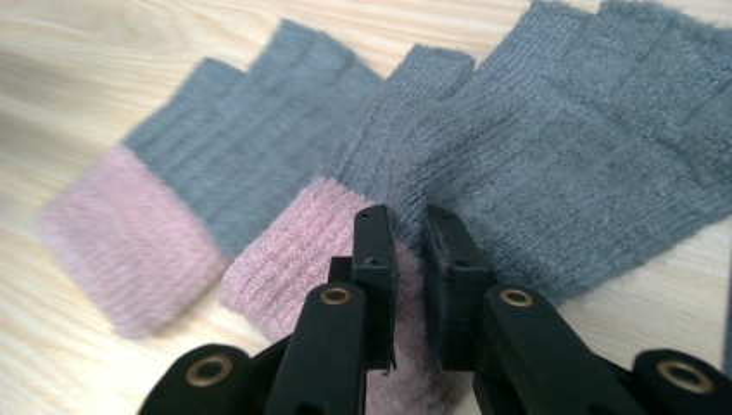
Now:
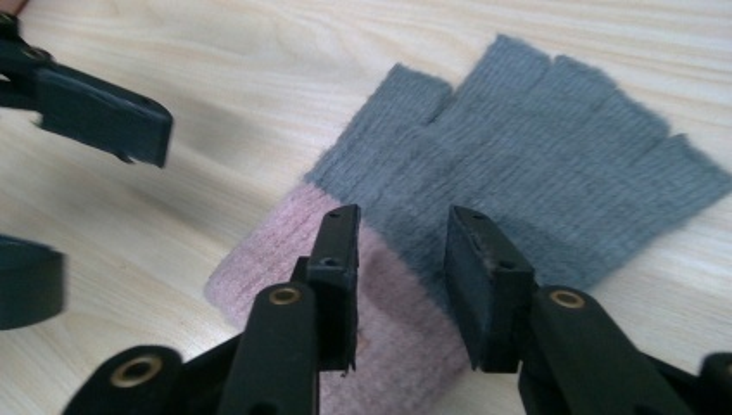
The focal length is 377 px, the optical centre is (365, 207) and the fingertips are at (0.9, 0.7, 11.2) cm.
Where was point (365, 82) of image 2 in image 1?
[190, 53]
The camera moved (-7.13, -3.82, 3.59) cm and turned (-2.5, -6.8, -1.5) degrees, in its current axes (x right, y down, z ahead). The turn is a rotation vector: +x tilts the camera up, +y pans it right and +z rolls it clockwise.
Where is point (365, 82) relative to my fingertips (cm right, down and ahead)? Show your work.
Same point in image 1: (190, 53)
Lens distortion: small
Corrected for the turn = (190, 53) rotated by (2.5, 6.8, 1.5) degrees = (243, 37)
Disparity in x = 243 - 365 = -122 px
Pixels from centre = 243 - 365 = -122 px
Depth = (focal length × move right - pixels from centre × move ahead) / disparity = (377 × (-7.13) - (-122) × 3.59) / (-122) = (-2688.01 - (-437.98)) / (-122) = -2250.03 / (-122) = 18.4 cm
Right of the camera = (x - centre x) × depth / focal length = (365 - 365) × 18.4 / 377 = 0.0 cm
Down from the camera = (y - centre y) × depth / focal length = (82 - 207) × 18.4 / 377 = -6.1 cm
Offset = (right, down, depth) - fingertips = (0.0, -6.1, 18.4) - (0.9, 0.7, 11.2) = (-0.9, -6.8, 7.2) cm
Between the fingers? no
